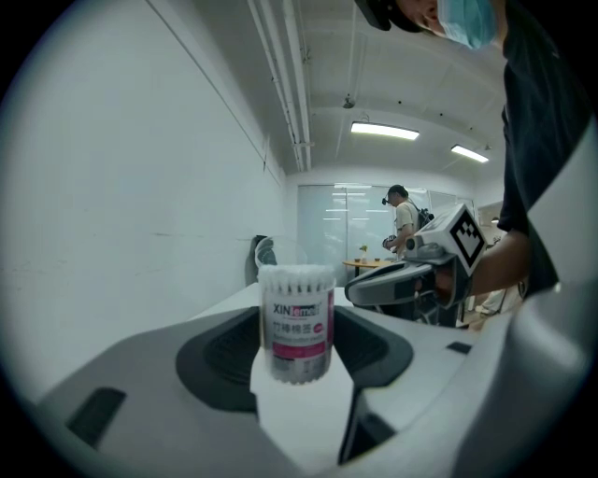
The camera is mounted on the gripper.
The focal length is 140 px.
What's the camera's distance to the pink label near (297, 321)? Use a full sentence.
Answer:
The camera sees the pink label near (297, 321) at a depth of 7 centimetres.
What's the z-distance of the spot at pixel (294, 176) from the camera? Use a full sentence.
Answer:
The distance from the camera to the spot at pixel (294, 176) is 307 centimetres.
Give the depth of the spot at pixel (263, 183) relative to the camera. Use a full sentence.
Answer:
The spot at pixel (263, 183) appears at a camera distance of 179 centimetres.
Give an estimate of the distance between the pink label near (297, 321) and the spot at pixel (263, 183). Use a full sentence.
Answer:
Going straight from the pink label near (297, 321) to the spot at pixel (263, 183) covers 195 centimetres.
For this photo, is the spot at pixel (189, 172) or the spot at pixel (299, 132) closer to the camera? Use a full sentence.
Answer:
Of the spot at pixel (189, 172) and the spot at pixel (299, 132), nearest the camera position is the spot at pixel (189, 172).
Out of the spot at pixel (368, 245) and the spot at pixel (266, 114), which one is the farther away? Use a full sentence.
Answer:
Checking the spot at pixel (368, 245) against the spot at pixel (266, 114), the farther from the camera turns out to be the spot at pixel (368, 245).
